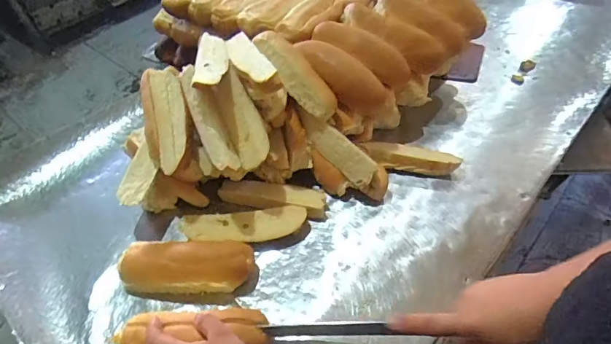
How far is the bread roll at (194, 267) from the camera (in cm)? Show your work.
Edges: (118, 267), (252, 267)
Real size ≈ 15.9 cm
Size in the image = 252 - 118 = 134 px
Focal length ≈ 410 px
Distance from the camera = focal length * real size / size in the image = 410 * 15.9 / 134 = 48.6 cm
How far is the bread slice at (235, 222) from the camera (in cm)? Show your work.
Edges: (180, 230), (306, 218)
Real size ≈ 16.2 cm
Size in the image = sqrt((306 - 180)^2 + (230 - 218)^2) = 127 px
Distance from the camera = focal length * real size / size in the image = 410 * 16.2 / 127 = 52.3 cm
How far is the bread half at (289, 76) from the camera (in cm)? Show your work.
Edges: (261, 32), (331, 117)
Real size ≈ 14.7 cm
Size in the image = sqrt((331 - 261)^2 + (117 - 32)^2) = 110 px
Distance from the camera = focal length * real size / size in the image = 410 * 14.7 / 110 = 54.8 cm
